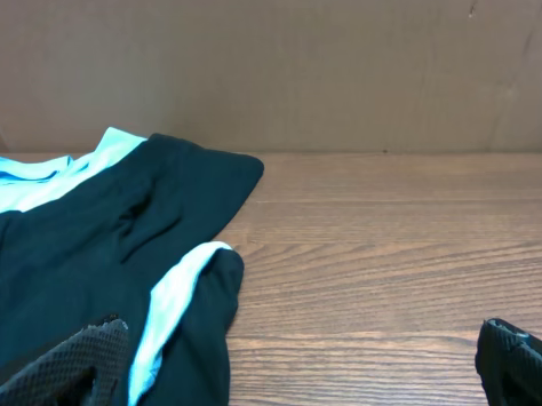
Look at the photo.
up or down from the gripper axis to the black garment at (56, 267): down
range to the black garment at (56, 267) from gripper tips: 30.4 cm
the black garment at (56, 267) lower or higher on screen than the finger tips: higher
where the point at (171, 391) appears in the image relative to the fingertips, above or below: below
